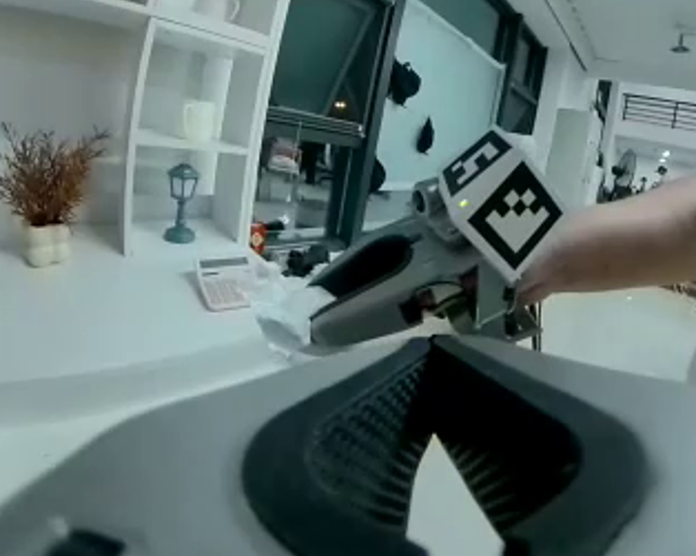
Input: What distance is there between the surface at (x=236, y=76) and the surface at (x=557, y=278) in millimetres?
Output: 931 mm
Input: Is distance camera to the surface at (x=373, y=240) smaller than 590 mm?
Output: yes
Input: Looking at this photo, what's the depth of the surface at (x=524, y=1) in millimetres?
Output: 1990 mm
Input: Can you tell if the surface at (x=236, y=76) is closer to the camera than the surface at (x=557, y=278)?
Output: no
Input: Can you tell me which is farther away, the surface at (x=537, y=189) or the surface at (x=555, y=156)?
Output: the surface at (x=555, y=156)
